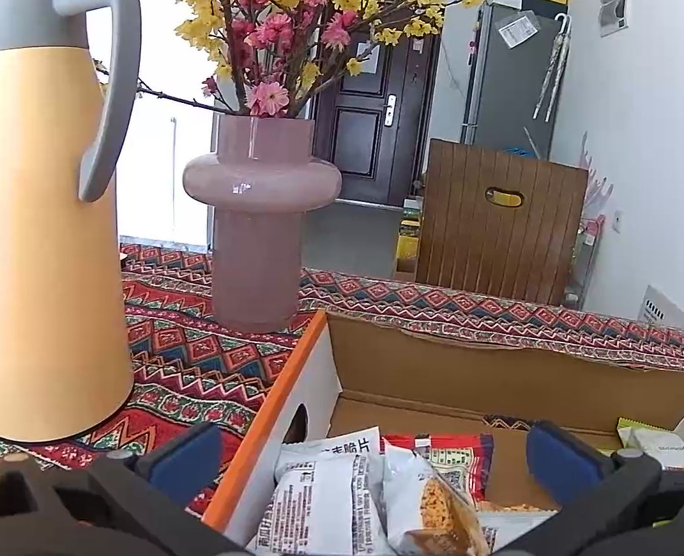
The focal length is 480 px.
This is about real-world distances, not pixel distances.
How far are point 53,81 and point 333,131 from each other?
4617 millimetres

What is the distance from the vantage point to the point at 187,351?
0.395m

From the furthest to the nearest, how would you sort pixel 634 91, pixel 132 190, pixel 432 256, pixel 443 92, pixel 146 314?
pixel 443 92
pixel 132 190
pixel 634 91
pixel 432 256
pixel 146 314

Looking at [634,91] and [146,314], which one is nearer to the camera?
[146,314]

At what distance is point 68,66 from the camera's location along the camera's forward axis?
0.732 feet

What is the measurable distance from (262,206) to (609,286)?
1705 millimetres

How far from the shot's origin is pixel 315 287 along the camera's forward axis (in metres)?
0.562

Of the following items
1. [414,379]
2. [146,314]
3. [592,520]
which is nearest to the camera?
[592,520]

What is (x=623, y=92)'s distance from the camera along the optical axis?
1675 mm

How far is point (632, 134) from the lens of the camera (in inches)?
62.19

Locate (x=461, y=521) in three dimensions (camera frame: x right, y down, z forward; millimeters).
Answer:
(45, 93, 162)

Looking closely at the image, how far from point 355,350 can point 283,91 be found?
20.5 centimetres

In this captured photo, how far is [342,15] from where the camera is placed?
1.110 feet

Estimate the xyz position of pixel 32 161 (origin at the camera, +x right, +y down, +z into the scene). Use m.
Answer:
(-0.169, -0.066, 0.215)

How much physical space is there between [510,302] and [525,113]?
254.4 cm

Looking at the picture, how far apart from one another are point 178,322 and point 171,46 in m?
2.573

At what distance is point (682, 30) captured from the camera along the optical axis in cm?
115.2

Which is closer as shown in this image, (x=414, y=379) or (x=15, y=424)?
(x=15, y=424)

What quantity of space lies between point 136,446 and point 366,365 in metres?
0.172

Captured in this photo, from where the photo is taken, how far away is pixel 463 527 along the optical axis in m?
0.160

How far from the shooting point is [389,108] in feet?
14.781

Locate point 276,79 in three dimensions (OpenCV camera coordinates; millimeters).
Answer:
(-54, -160, 360)

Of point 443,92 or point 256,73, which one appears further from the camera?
point 443,92
